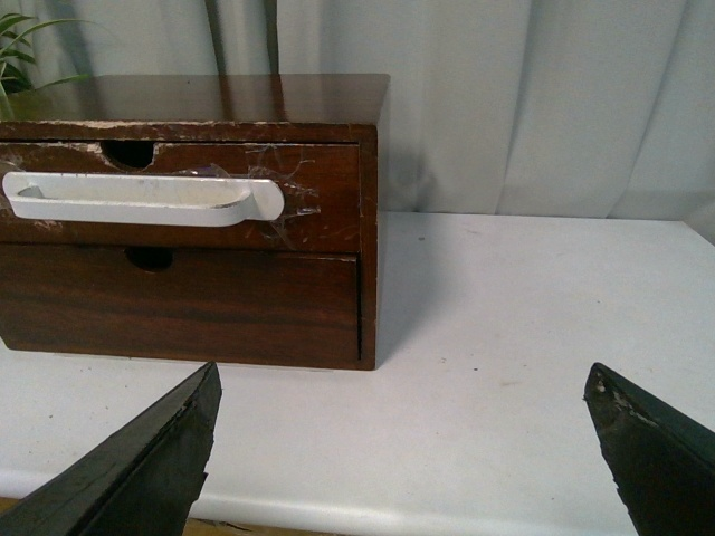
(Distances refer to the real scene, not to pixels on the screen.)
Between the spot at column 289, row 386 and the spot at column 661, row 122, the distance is 0.552 meters.
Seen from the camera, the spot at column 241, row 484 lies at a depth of 0.295 meters.
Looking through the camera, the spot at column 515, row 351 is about 0.406 meters away.
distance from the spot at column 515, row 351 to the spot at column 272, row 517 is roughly 0.250 meters
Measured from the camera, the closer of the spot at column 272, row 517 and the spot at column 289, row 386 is the spot at column 272, row 517.
